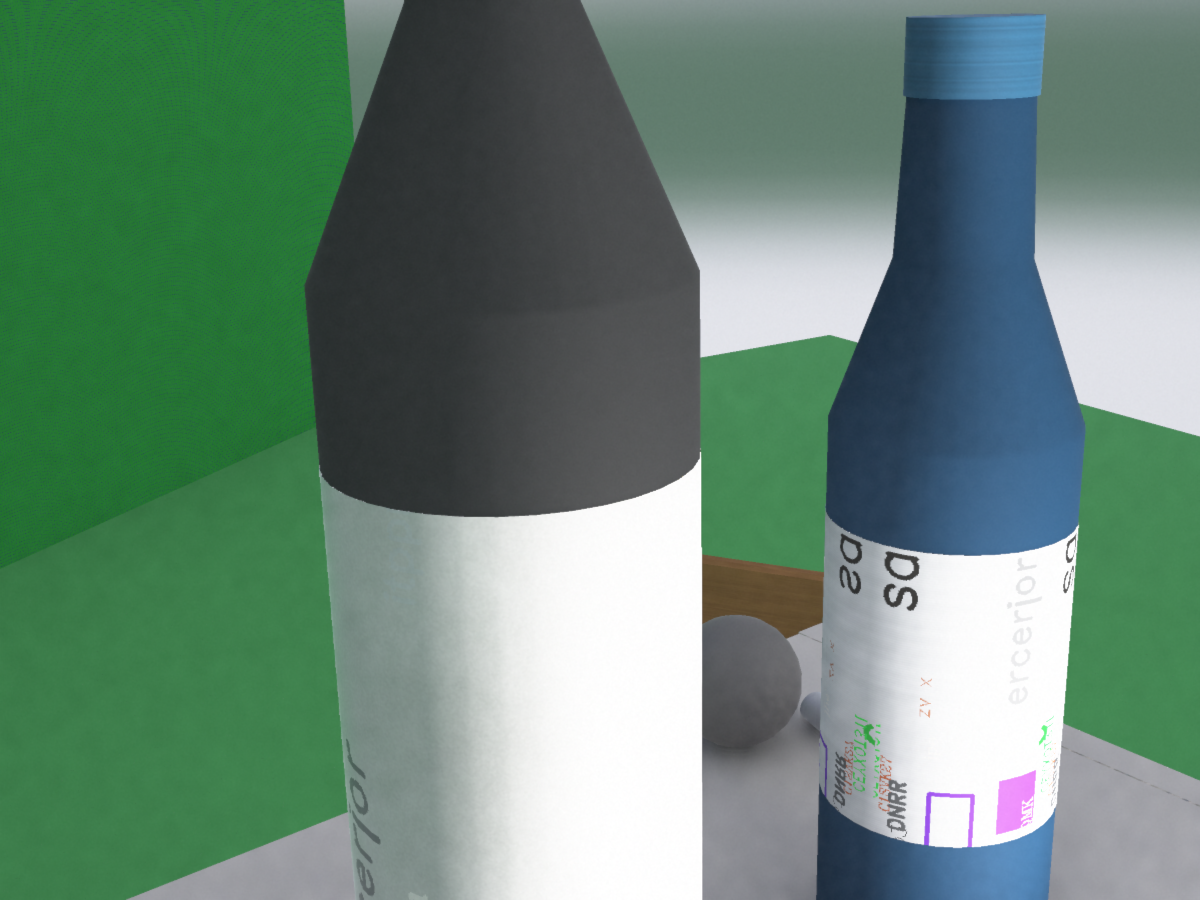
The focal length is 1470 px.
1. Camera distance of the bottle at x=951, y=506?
Approx. 12.9 inches
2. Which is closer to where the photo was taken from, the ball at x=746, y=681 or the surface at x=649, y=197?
The surface at x=649, y=197
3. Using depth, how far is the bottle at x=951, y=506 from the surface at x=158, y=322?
Approx. 181.2 inches
